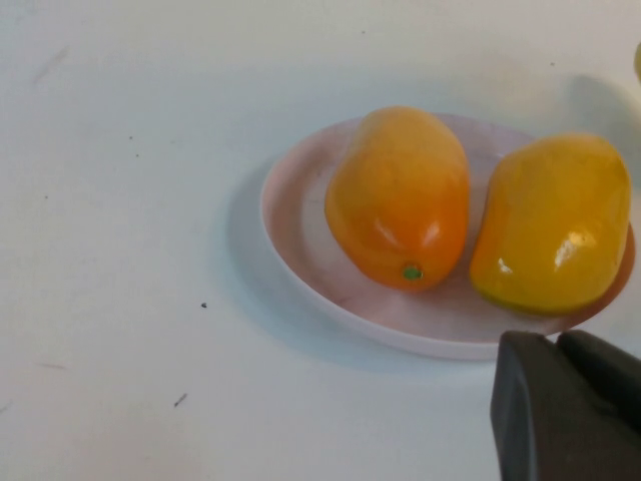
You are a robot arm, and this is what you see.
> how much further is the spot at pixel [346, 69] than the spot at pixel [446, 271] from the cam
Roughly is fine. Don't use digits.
Twenty-one centimetres.
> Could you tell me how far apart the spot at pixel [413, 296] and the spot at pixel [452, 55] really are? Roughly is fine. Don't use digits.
Twenty-eight centimetres.
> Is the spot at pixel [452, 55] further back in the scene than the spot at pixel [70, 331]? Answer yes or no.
Yes.
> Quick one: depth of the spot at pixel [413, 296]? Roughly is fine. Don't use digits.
Twenty-nine centimetres.
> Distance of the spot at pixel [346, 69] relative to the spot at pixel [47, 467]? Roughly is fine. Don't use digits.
Thirty-five centimetres.
